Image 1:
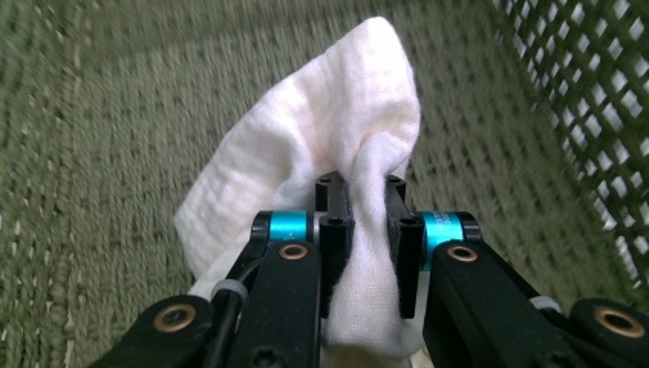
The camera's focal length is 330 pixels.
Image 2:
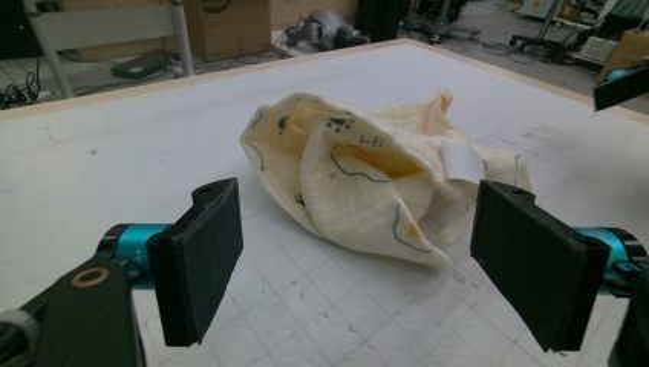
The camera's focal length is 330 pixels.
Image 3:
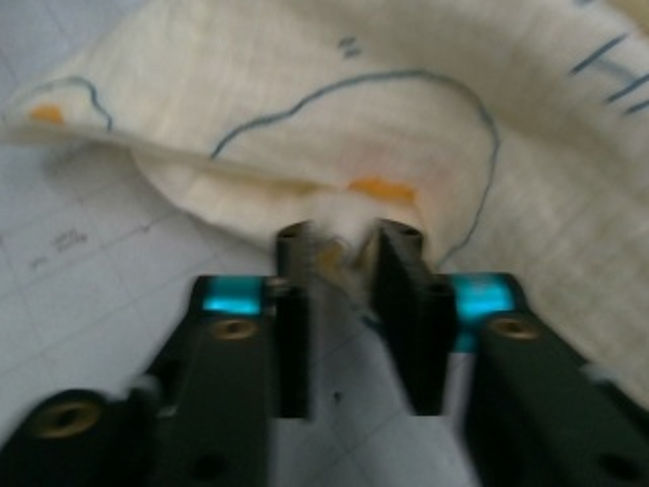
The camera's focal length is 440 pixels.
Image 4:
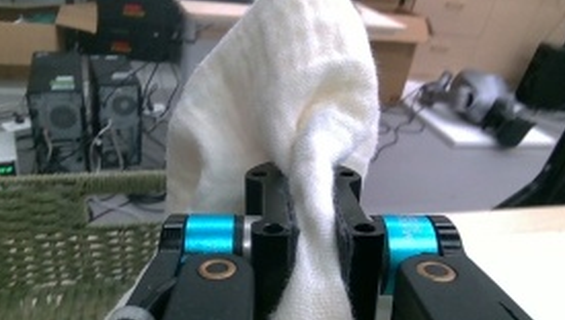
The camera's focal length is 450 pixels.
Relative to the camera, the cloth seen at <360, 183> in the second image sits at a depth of 0.204 m.
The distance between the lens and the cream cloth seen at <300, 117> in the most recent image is 0.121 m.
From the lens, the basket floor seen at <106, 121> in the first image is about 0.183 m away.
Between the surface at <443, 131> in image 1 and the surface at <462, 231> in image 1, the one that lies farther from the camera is the surface at <443, 131> in image 1.
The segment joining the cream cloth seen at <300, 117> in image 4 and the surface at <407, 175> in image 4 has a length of 2.023 m.
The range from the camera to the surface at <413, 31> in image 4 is 2.470 m.
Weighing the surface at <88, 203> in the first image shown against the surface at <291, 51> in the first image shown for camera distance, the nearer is the surface at <88, 203> in the first image shown.
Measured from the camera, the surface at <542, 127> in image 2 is 0.362 m away.
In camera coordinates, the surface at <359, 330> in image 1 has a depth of 0.080 m.
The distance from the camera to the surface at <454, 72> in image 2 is 0.485 m.
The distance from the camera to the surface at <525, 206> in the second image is 0.081 m.
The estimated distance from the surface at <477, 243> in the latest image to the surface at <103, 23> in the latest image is 2.524 m.
